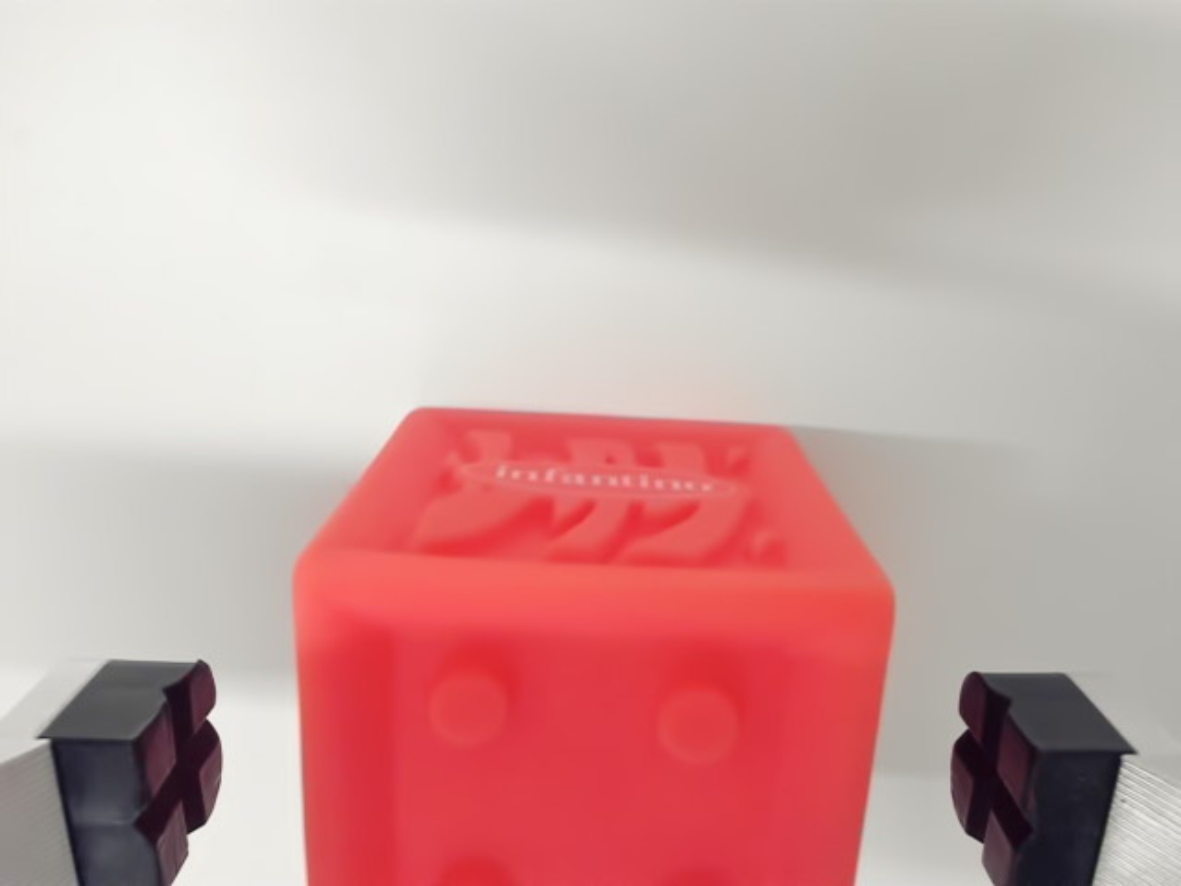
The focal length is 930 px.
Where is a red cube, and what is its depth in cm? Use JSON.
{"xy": [596, 637], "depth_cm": 8.4}
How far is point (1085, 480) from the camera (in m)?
0.13
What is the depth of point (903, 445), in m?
0.13
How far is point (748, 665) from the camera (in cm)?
8.6
